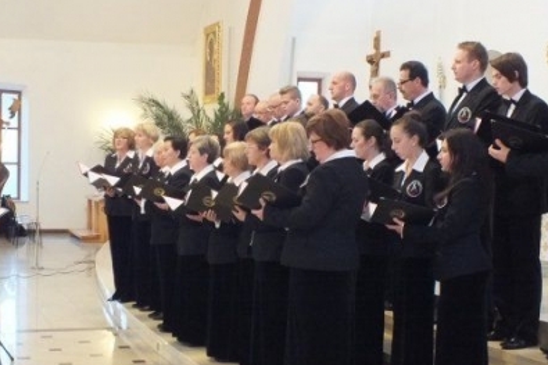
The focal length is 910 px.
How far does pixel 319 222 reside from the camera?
4.21m

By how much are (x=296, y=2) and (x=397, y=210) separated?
8.59m

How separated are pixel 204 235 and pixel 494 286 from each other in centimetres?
189

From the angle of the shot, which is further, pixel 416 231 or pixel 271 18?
pixel 271 18

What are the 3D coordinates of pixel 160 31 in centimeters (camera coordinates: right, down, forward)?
(-207, -275, 1640)

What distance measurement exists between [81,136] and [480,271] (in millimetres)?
12979

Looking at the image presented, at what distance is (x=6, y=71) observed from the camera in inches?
626

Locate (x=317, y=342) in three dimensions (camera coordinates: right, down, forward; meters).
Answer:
(0.20, 0.75, 4.30)

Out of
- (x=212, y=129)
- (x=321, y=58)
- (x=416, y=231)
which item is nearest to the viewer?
(x=416, y=231)

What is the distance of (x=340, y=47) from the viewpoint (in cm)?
1521

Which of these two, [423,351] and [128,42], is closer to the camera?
[423,351]

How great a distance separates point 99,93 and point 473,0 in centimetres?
731

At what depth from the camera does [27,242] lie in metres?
14.3

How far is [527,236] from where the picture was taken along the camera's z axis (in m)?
4.82

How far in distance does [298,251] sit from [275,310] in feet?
2.01

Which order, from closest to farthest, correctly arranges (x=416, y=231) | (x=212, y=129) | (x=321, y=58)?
(x=416, y=231) → (x=212, y=129) → (x=321, y=58)

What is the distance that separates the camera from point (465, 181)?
13.8 feet

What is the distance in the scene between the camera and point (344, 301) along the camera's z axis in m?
4.29

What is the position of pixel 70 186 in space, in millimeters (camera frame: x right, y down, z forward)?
(-3729, 74, 16345)

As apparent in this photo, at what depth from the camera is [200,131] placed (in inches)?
285

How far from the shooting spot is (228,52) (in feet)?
47.8

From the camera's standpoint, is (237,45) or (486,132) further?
(237,45)

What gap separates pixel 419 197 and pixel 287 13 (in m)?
8.21
